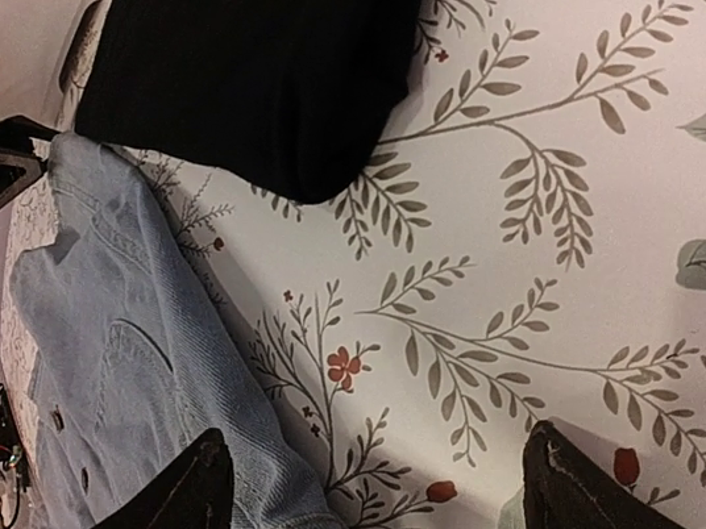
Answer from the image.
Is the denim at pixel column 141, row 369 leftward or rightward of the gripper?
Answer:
In the photo, the denim at pixel column 141, row 369 is found to the left of the gripper.
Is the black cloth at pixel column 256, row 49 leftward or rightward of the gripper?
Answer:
In the photo, the black cloth at pixel column 256, row 49 is found to the left of the gripper.
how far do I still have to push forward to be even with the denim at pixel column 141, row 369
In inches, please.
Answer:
Along the gripper's pointing direction, the denim at pixel column 141, row 369 lies ahead of the fingertips by 3.6 inches.
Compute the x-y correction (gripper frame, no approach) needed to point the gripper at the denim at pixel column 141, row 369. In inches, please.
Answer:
In the end effector's frame, pointing the fingers straight at the denim at pixel column 141, row 369 calls for a shift of 4.7 inches to the left and 2.7 inches down.
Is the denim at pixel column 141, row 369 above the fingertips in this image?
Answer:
Yes.
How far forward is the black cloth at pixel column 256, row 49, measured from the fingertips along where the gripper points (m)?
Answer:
For the fingertips to be even with the black cloth at pixel column 256, row 49, the arm must advance 0.097 meters.
